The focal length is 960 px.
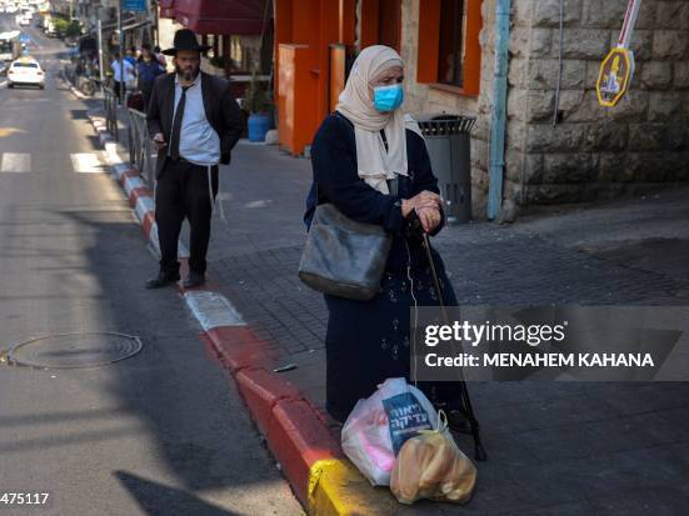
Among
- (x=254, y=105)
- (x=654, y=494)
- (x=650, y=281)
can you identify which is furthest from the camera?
(x=254, y=105)

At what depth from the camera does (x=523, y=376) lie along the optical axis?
535 centimetres

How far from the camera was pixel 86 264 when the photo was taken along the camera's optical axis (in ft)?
30.6

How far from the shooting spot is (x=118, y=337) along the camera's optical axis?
22.6 feet

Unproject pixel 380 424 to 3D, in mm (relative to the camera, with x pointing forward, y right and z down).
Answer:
(3932, 148, 680)

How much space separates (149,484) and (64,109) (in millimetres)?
33797

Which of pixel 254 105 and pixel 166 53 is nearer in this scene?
pixel 166 53

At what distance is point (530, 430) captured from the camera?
4585 mm

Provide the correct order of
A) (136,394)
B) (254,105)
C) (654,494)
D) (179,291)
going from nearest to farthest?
(654,494) < (136,394) < (179,291) < (254,105)

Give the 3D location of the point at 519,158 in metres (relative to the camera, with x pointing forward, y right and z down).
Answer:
(9.82, 1.79, -1.02)

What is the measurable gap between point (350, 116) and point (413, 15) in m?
8.73

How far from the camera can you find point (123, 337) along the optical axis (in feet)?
22.6

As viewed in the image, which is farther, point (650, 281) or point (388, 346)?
point (650, 281)

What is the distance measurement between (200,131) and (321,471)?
174 inches

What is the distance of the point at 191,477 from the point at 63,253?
5689mm

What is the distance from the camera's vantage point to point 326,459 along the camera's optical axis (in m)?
4.29

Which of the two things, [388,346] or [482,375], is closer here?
[388,346]

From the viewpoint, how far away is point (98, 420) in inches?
210

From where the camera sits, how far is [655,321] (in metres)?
5.99

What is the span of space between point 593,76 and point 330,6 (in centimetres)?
808

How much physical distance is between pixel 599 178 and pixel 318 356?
516 centimetres

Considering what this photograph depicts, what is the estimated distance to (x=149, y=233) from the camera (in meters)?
10.7

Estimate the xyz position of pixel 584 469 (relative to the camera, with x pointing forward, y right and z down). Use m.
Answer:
(4.12, 1.03, 0.90)
